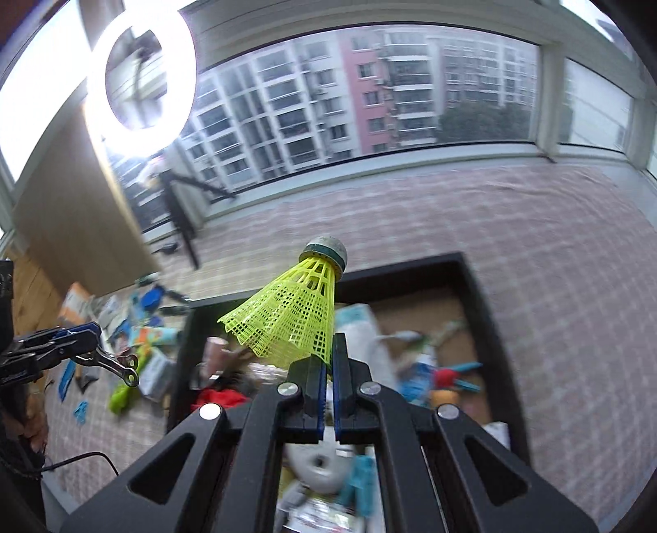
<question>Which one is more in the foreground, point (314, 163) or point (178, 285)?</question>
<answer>point (178, 285)</answer>
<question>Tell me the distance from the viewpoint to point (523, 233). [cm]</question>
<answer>31.0</answer>
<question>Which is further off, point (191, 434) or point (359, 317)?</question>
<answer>point (359, 317)</answer>
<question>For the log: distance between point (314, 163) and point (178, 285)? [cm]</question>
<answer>36.7</answer>
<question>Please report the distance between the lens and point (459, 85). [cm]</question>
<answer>36.2</answer>
